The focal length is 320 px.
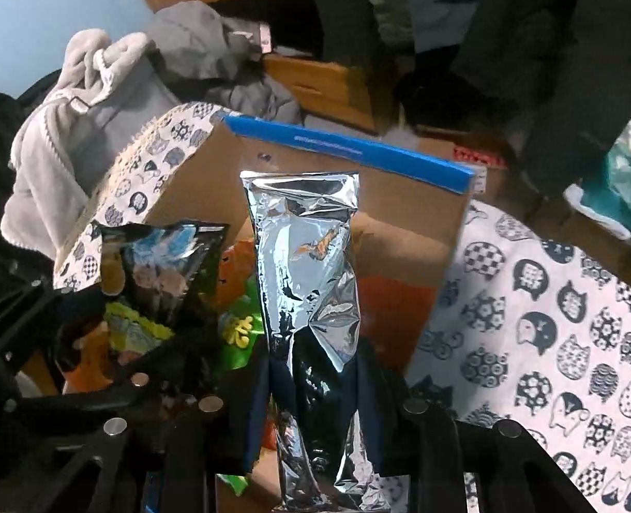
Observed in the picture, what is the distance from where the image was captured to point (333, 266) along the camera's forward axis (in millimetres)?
115

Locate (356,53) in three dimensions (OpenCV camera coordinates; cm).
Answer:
(6.9, -33.9, 45.1)

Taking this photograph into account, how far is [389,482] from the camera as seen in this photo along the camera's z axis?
206 mm

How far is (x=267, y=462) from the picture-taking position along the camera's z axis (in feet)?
0.791

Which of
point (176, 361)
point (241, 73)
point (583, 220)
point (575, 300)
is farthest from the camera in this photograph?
point (241, 73)

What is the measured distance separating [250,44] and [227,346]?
77.3 cm

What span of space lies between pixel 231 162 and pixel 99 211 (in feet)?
0.957

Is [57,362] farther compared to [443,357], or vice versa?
[443,357]

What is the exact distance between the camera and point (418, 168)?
0.658 feet

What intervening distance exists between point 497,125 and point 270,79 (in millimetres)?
608

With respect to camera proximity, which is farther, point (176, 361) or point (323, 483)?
point (176, 361)

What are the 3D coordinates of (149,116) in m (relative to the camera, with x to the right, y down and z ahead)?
(-0.280, -0.240, 0.452)

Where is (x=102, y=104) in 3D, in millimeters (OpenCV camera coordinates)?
(-334, -242, 379)

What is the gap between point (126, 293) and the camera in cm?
14.5

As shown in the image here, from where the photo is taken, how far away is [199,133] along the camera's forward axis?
1.434 ft

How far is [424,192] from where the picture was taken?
221 millimetres

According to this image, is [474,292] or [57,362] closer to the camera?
[57,362]

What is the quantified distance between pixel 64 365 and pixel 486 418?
0.296 metres

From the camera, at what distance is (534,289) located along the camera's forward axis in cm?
23.1

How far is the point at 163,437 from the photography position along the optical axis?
6.5 cm

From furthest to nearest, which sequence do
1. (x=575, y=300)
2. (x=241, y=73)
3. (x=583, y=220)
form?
(x=241, y=73) → (x=583, y=220) → (x=575, y=300)

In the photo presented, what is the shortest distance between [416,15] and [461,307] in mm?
389

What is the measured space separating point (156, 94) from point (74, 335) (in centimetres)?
46.2
